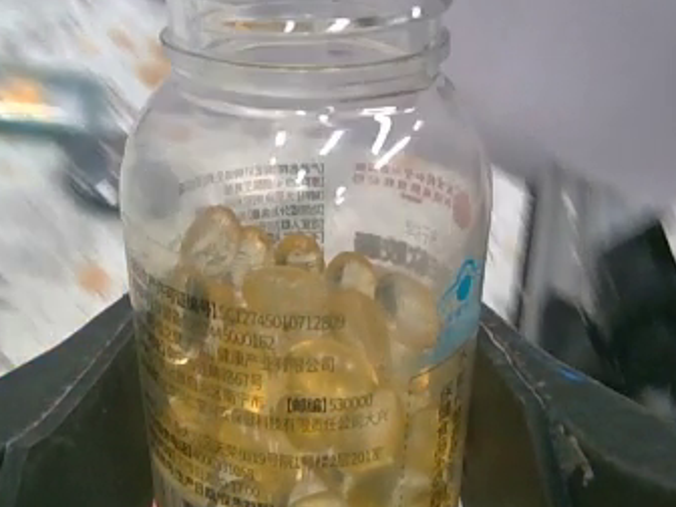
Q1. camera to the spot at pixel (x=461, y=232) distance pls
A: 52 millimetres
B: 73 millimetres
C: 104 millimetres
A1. C

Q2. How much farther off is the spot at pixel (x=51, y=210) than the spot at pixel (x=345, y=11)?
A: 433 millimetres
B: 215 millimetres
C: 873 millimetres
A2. A

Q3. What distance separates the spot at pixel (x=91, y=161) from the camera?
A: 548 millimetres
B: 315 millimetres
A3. A

